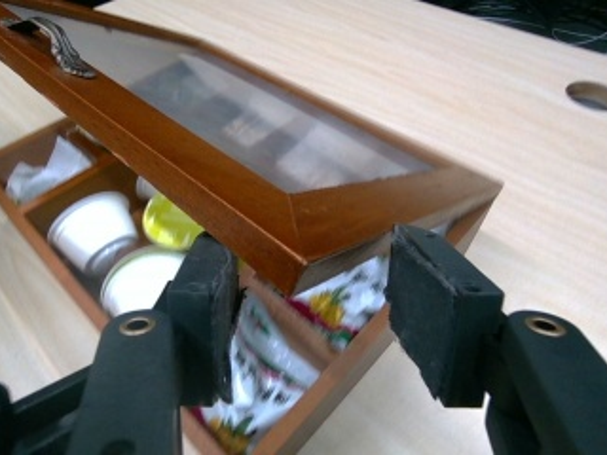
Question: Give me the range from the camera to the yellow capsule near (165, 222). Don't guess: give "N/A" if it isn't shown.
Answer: about 0.235 m

